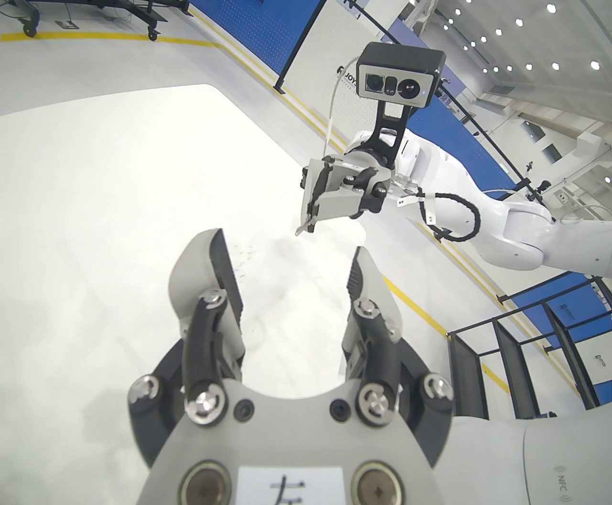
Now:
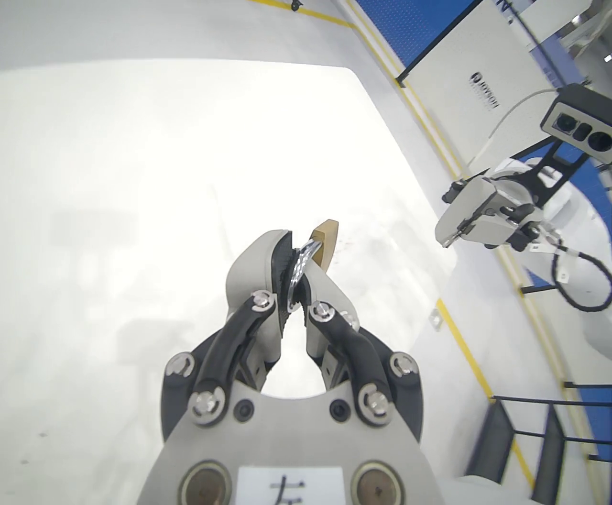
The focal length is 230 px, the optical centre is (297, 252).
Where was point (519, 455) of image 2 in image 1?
[490, 373]
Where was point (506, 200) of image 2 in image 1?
[350, 171]
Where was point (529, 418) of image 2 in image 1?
[484, 339]
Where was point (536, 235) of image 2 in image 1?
[384, 193]
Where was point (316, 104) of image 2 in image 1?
[177, 125]
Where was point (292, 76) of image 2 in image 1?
[141, 103]
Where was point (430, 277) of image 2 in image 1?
[344, 256]
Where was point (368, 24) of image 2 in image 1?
[232, 41]
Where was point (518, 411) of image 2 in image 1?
[473, 337]
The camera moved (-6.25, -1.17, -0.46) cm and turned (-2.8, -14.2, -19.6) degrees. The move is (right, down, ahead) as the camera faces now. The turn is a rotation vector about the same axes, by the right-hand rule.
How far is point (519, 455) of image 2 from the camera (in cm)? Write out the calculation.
Match in image 1: (490, 373)
Lens distortion: too large to triangulate
Estimated depth ≈ 178.1 cm
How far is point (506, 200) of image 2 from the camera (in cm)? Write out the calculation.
Match in image 1: (350, 171)
Lens distortion: too large to triangulate
Estimated depth ≈ 18.6 cm
